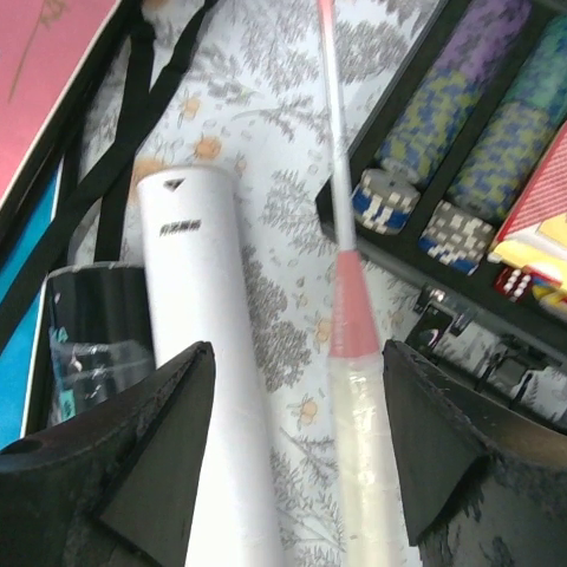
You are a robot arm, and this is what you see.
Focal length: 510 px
Pushing the black strap at column 98, row 183 rightward: does that bring it nearer the image centre? yes
Quick one, camera's view: which side of the black strap at column 98, row 183 is farther from the gripper, left or right? left
